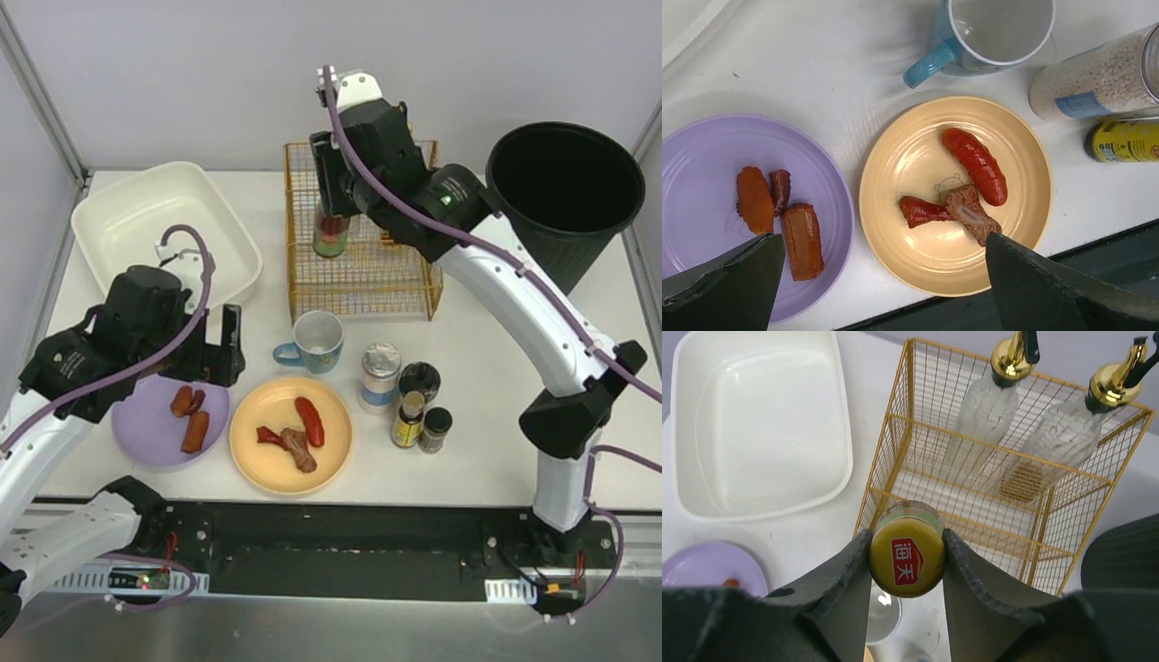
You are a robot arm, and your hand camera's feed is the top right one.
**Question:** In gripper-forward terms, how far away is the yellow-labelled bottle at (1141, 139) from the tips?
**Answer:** ~163 mm

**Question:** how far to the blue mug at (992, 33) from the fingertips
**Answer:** ~260 mm

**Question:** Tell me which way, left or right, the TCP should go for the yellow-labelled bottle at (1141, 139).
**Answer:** right

